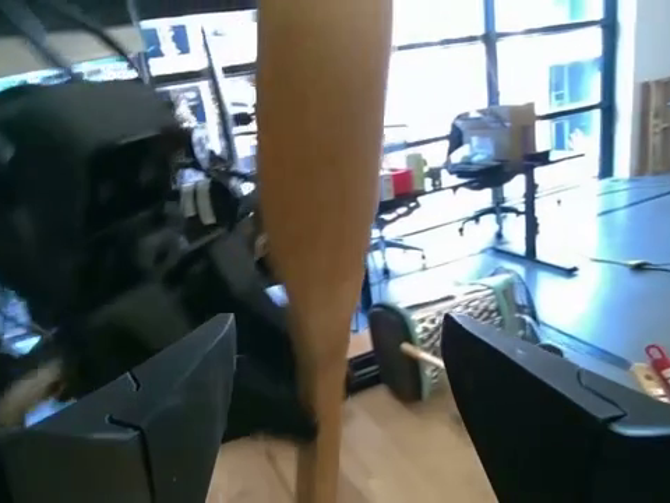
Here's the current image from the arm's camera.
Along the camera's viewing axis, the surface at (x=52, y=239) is 6.5 in out.
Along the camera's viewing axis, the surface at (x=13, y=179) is 6.4 in out.
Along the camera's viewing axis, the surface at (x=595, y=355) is 89.4 in out.
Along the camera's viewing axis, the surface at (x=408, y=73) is 162.2 in out.
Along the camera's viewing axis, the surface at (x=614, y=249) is 136.1 in out.
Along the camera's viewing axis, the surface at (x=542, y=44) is 181.8 in out.
